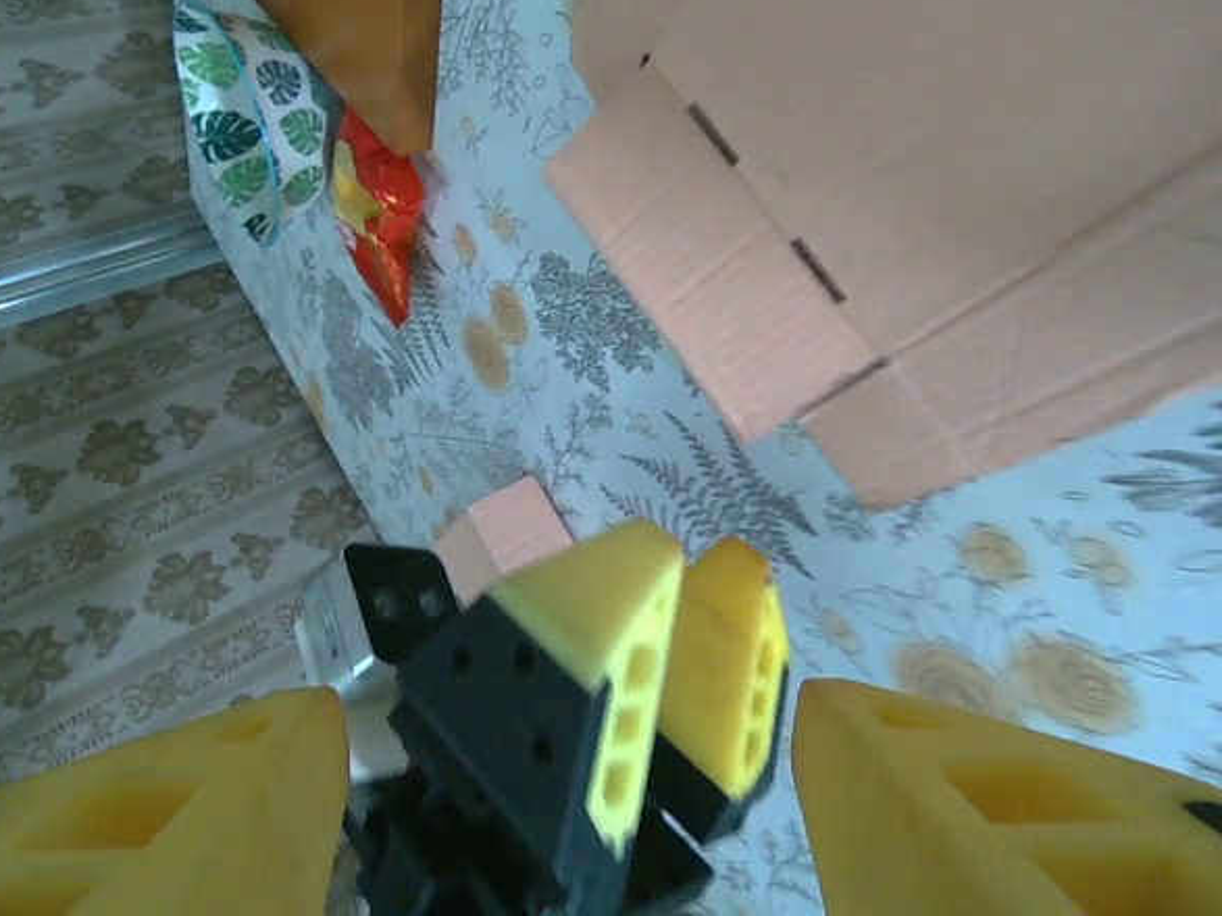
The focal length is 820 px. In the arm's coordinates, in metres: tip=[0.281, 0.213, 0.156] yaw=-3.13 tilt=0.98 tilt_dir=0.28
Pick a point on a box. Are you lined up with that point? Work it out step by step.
Box: pixel (931, 167)
Spot straight below the gripper: (1161, 328)
Gap right in the picture ≈ -0.056 m
Gap up in the picture ≈ 0.017 m
Picture right, in the arm's axes = (cos(yaw), sin(yaw)) = (cos(-3.13), sin(-3.13)) = (-1.000, -0.012)
Picture up, in the arm's axes = (-sin(yaw), cos(yaw)) = (0.012, -1.000)
Move = gap right × picture right + gap up × picture up = -0.056 × (-1.000, -0.012) + 0.017 × (0.012, -1.000) = (0.056, -0.016) m
Goal = tip + move = (0.281, 0.213) + (0.056, -0.016) = (0.337, 0.197) m
Distance to move = √(0.056² + (-0.016)²) = 0.058 m
Lined up (within 0.02 m)? 0.058 ≥ 0.02, so no
